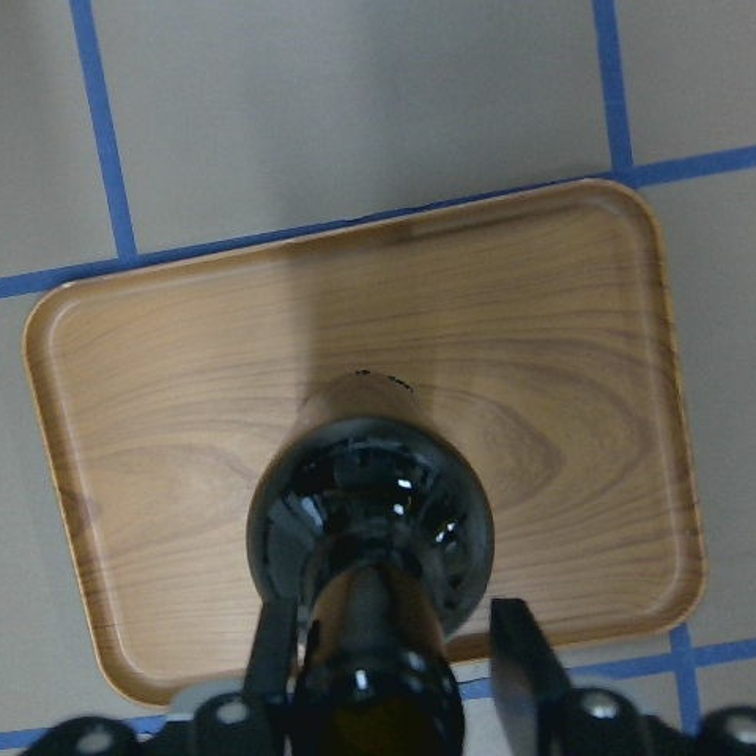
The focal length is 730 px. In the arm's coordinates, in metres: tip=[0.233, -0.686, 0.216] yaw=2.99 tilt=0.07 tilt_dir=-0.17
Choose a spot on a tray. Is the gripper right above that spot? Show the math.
Tray: at (518, 307)
Where the gripper would land: (392, 452)
Offset right in the picture ≈ 0.062 m
Offset up in the picture ≈ 0.072 m
Picture right, in the arm's axes = (cos(yaw), sin(yaw)) = (cos(2.99), sin(2.99)) = (-0.989, 0.151)
Picture up, in the arm's axes = (-sin(yaw), cos(yaw)) = (-0.151, -0.989)
Move = offset right × picture right + offset up × picture up = 0.062 × (-0.989, 0.151) + 0.072 × (-0.151, -0.989) = (-0.072, -0.062) m
Goal = tip + move = (0.233, -0.686) + (-0.072, -0.062) = (0.161, -0.748) m
Distance to move = √((-0.072)² + (-0.062)²) = 0.095 m
Lined up (within 0.02 m)? 0.095 ≥ 0.02, so no
